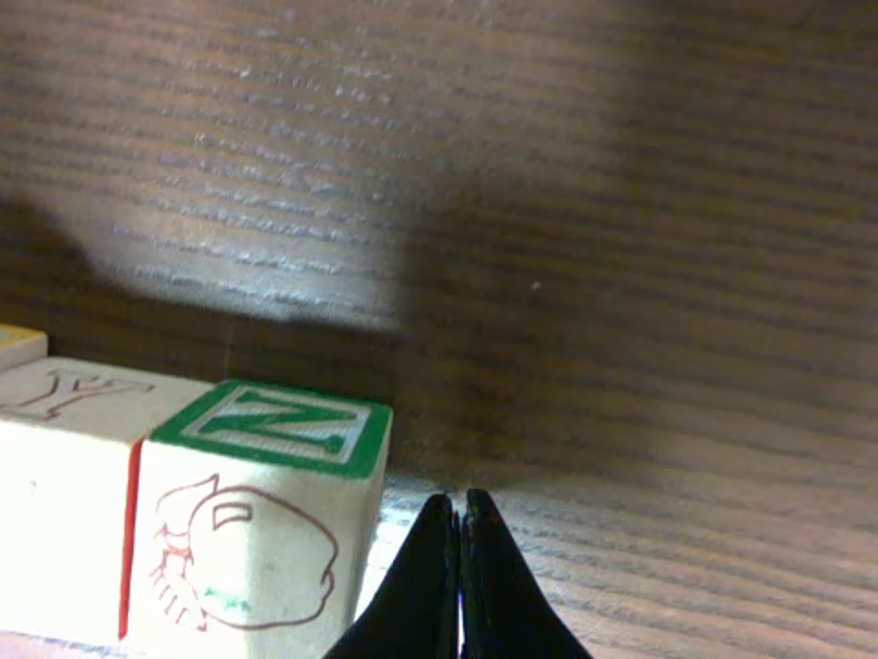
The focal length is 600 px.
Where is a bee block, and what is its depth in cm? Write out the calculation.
Location: (264, 460)
Edge pixels: (138, 507), (369, 540)
Size in pixels = √((369 - 138)² + (540 - 507)²) = 233 px
True size ≈ 3.0 cm
Distance = focal length × true size / size in pixels = 600 × 3.0 / 233 = 7.7 cm
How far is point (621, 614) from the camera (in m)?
0.109
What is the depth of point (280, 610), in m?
0.076
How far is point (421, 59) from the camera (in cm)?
9.3
